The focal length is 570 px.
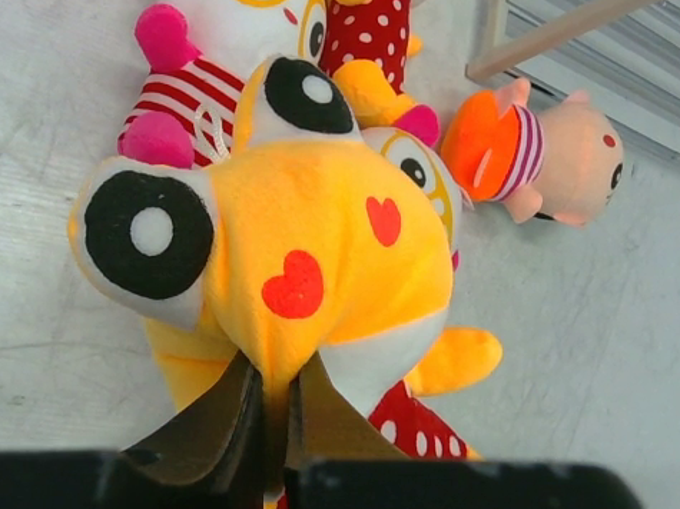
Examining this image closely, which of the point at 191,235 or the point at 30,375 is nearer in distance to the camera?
the point at 191,235

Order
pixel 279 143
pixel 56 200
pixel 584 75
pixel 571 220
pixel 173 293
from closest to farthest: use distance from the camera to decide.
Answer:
pixel 173 293
pixel 279 143
pixel 56 200
pixel 571 220
pixel 584 75

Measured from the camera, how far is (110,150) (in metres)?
0.370

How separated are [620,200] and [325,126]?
1.911 feet

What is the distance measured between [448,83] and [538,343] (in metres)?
0.267

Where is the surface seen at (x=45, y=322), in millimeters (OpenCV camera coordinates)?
(-187, 43, 343)

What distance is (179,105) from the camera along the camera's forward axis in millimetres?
324

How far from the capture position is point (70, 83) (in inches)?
14.16

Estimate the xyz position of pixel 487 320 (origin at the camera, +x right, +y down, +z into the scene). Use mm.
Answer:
(137, 63, 534)

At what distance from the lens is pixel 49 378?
0.341m

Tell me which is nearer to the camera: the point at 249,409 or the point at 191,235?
the point at 249,409

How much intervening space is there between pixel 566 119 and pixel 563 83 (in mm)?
144

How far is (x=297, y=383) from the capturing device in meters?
0.107

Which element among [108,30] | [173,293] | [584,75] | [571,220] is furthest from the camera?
[584,75]

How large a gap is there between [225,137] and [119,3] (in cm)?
13.9

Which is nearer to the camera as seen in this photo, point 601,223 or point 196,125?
point 196,125

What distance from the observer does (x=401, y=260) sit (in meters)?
0.150

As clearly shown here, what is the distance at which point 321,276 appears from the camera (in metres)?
0.126

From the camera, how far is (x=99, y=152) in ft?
1.202

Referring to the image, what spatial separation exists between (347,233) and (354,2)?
1.011 feet

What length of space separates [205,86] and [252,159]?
21.4 cm

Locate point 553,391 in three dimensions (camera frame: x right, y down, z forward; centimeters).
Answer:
(21.6, 13.9, 57.6)

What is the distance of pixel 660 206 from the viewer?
0.686 metres
